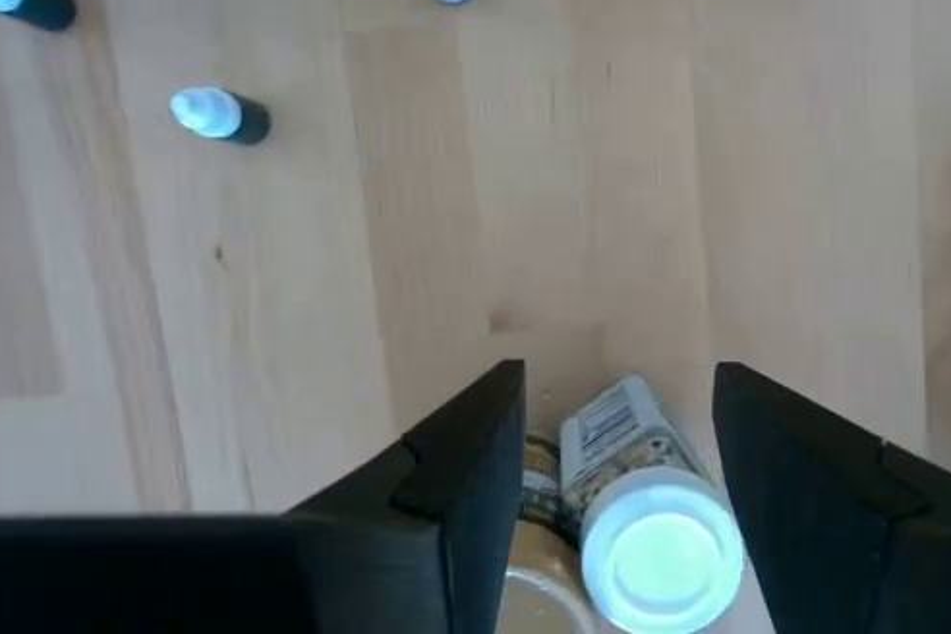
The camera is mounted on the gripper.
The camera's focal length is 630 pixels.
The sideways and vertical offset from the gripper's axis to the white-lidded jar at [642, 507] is 0.010 m right and 0.061 m down.
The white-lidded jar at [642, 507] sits 0.074 m from the gripper's fingertips.
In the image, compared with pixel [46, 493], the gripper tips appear higher.
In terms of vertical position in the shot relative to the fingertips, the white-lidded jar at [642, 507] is further down.
